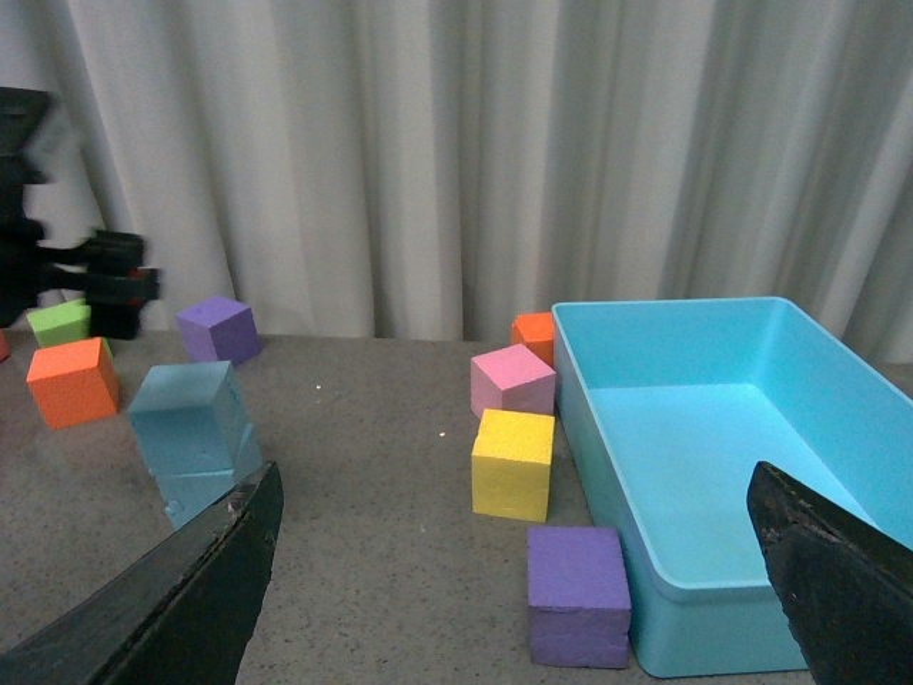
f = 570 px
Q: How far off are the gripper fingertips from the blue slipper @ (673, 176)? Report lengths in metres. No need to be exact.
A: This image doesn't seem to have a blue slipper in it.
